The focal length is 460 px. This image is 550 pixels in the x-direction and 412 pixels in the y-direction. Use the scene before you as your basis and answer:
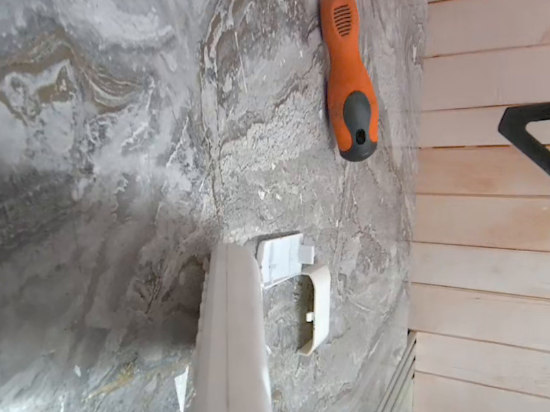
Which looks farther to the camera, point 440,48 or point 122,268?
point 440,48

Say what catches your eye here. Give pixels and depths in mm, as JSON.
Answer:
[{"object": "long white remote control", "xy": [231, 388], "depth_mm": 96}]

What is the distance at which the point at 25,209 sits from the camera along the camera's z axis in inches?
4.85

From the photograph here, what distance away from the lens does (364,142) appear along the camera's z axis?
0.33m

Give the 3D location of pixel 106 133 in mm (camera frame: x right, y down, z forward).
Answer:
(-56, -21, 150)

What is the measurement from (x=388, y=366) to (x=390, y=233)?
0.18m

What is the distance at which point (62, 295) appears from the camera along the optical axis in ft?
0.44

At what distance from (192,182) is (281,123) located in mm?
90

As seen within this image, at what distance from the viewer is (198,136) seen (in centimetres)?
19.7

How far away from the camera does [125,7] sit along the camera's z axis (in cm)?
15.7

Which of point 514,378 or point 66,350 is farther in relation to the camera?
point 514,378

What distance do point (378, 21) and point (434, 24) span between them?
30.1 cm

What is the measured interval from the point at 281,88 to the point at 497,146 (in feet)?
1.71

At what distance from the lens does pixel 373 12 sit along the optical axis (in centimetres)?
41.8

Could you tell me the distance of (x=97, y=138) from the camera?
0.15 meters

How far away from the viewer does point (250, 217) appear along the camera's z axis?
0.789 feet

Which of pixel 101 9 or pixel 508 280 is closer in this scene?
pixel 101 9

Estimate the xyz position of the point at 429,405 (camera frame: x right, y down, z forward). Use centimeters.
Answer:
(26.2, 32.5, 79.1)
